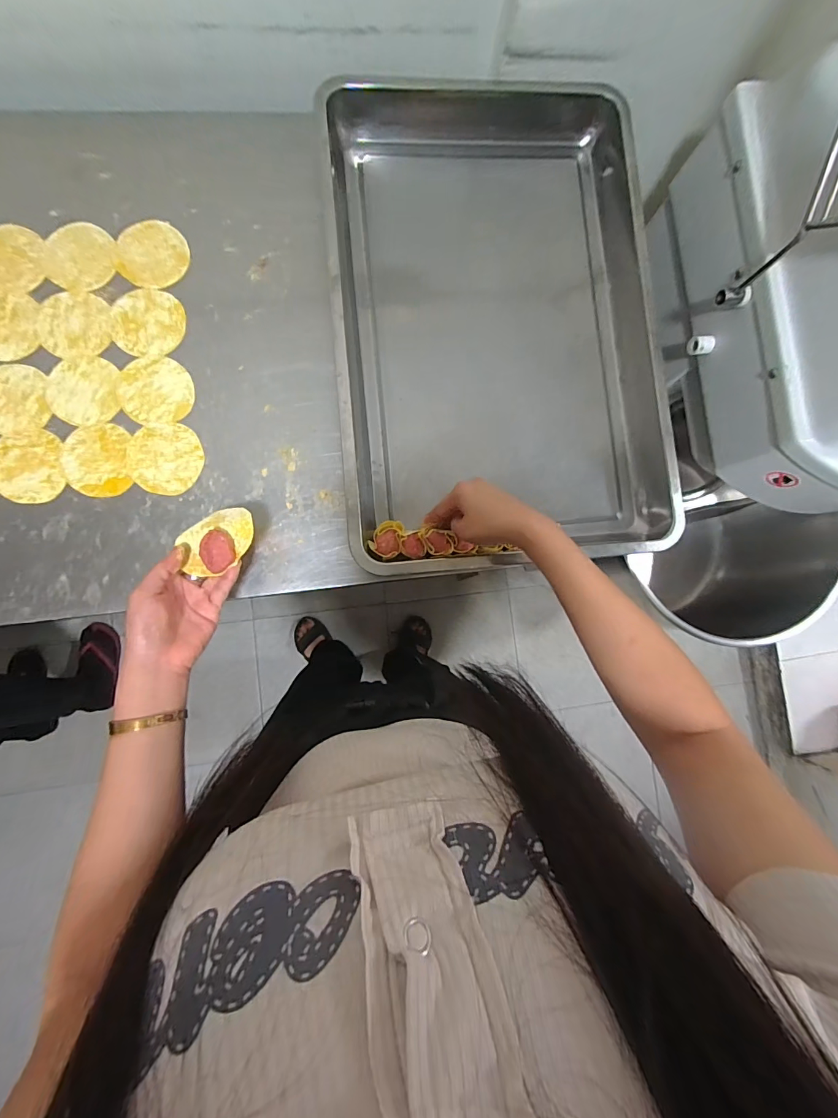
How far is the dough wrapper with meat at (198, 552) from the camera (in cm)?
41.2
